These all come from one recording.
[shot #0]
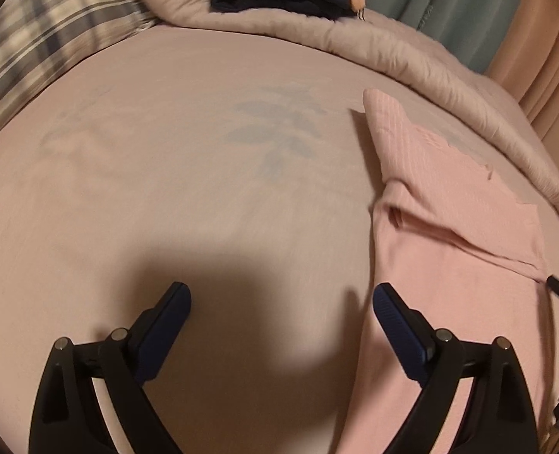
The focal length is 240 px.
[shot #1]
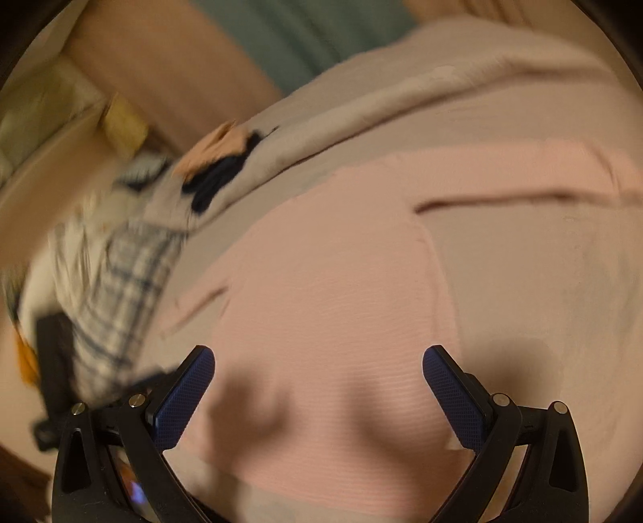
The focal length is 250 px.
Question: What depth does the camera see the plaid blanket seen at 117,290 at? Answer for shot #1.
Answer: 56.8 cm

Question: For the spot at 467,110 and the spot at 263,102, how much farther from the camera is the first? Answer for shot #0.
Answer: 12.1 cm

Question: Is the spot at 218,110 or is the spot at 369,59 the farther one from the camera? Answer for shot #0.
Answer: the spot at 369,59

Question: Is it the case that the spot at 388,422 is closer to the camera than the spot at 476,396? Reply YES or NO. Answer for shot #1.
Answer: NO

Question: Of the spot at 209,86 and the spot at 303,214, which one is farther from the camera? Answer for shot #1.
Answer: the spot at 209,86

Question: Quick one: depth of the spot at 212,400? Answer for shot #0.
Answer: 9.8 cm

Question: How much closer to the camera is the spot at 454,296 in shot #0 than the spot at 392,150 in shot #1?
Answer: 18.2 cm

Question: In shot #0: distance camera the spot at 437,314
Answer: 13.9 cm

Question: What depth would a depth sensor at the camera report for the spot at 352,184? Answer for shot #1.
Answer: 31.2 cm

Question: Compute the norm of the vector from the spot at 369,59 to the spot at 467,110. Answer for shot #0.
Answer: 23.8 cm

